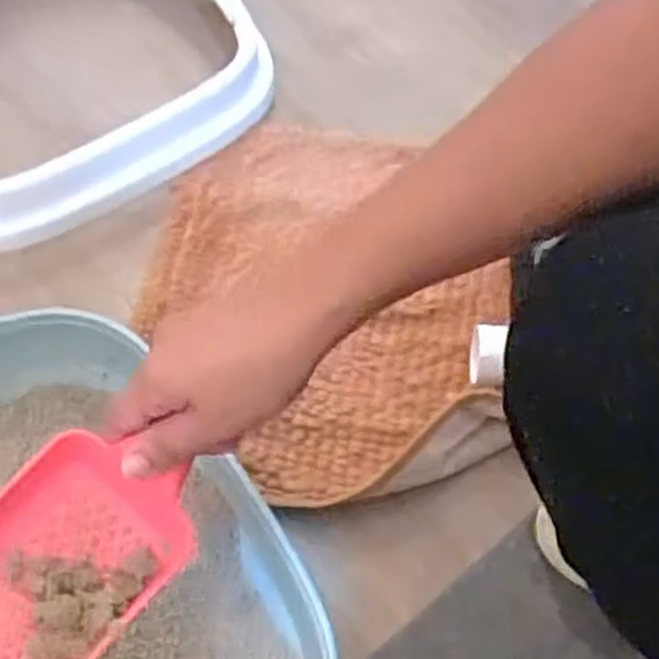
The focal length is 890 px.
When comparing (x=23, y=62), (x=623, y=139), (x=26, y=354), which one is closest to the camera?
(x=623, y=139)

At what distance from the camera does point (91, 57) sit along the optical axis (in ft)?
2.935

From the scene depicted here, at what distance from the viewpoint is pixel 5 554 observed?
42.5 cm

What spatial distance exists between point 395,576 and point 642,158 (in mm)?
382

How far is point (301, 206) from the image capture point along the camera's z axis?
802 mm

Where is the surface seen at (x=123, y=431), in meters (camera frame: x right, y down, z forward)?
(-0.098, 0.049, 0.416)

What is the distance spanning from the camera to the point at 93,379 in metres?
0.674

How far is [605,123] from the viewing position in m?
0.345

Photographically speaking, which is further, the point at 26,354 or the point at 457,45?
the point at 457,45

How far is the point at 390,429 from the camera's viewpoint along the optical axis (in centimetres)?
68.4

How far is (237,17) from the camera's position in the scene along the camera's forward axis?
86.9 centimetres

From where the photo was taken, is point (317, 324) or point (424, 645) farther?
point (424, 645)

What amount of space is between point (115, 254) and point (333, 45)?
0.323 meters

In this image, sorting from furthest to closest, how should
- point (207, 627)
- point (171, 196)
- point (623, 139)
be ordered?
point (171, 196) → point (207, 627) → point (623, 139)

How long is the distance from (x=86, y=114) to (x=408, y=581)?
1.786 feet

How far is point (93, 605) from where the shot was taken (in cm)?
42.0

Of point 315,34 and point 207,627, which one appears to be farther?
point 315,34

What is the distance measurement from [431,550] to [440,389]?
5.14 inches

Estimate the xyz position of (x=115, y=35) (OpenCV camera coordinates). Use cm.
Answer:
(-21.3, -28.8, 91.6)

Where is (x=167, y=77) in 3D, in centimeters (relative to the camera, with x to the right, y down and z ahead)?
(-16.3, -24.8, 91.7)

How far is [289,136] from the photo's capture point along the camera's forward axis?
33.19 inches

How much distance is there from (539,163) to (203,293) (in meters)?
0.434

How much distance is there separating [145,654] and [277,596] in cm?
9.6
